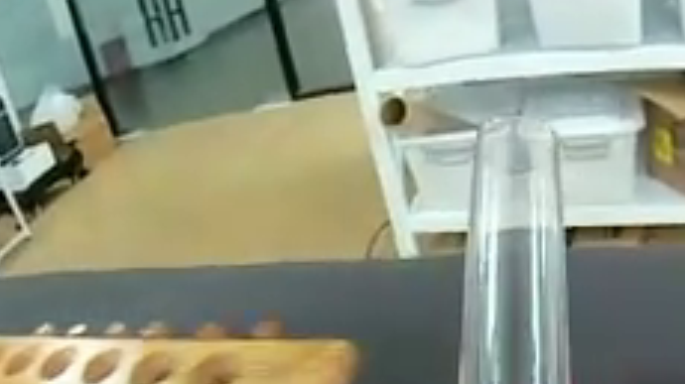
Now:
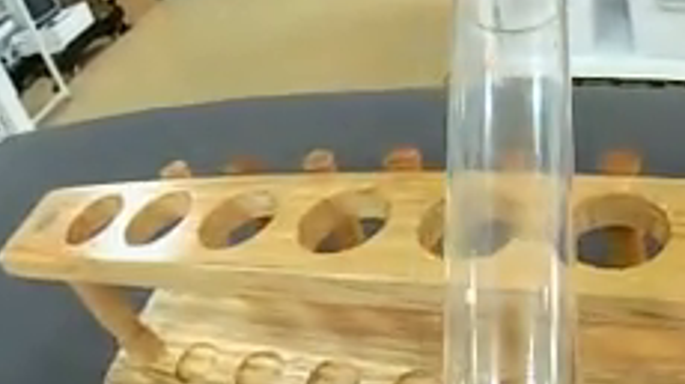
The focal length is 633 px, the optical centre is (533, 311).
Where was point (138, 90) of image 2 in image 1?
[92, 236]
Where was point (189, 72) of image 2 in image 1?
[141, 222]
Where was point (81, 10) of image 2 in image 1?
[44, 151]
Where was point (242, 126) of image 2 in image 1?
[127, 294]
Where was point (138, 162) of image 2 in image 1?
[53, 318]
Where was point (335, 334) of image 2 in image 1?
out of view
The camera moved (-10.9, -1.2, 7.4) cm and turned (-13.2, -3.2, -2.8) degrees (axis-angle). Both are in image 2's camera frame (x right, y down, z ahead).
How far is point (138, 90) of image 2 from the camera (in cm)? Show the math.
Match in image 1: (92, 236)
Lens distortion: too large to triangulate
Depth ≈ 221.8 cm
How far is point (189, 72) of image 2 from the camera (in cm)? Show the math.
Match in image 1: (141, 222)
Lens distortion: too large to triangulate
Depth ≈ 220.6 cm
